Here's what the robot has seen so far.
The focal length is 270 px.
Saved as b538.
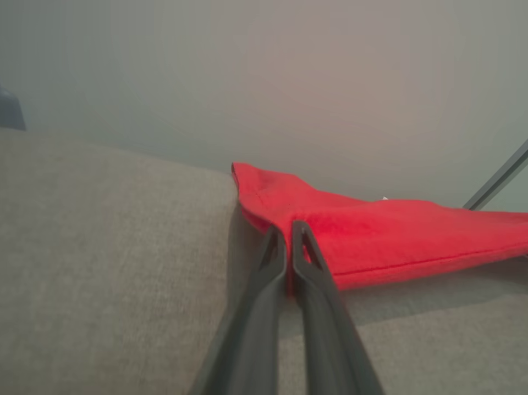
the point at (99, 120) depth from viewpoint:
45.5 centimeters
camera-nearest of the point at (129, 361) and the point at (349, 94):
the point at (129, 361)
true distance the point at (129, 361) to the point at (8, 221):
10.2 centimeters
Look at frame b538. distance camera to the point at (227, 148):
49.9 centimeters
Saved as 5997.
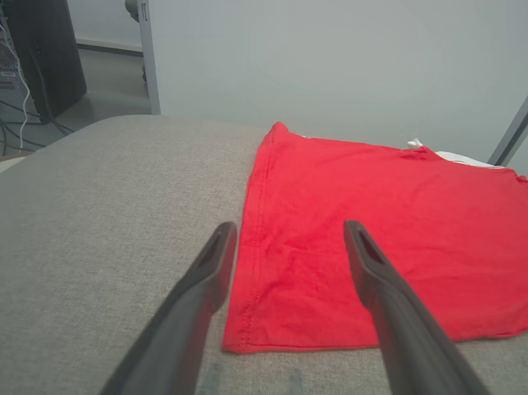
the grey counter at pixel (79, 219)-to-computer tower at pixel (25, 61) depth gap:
77.9 centimeters
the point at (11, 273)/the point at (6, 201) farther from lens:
the point at (6, 201)
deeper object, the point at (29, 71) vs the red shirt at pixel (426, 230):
the point at (29, 71)
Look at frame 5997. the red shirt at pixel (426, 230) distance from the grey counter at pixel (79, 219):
31.9 centimeters
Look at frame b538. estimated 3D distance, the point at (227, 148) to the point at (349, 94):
23.2 centimeters
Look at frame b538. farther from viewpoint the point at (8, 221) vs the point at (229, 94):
the point at (229, 94)
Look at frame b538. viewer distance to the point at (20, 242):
13.8 centimeters
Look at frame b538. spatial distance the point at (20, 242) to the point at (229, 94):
35.7 centimeters
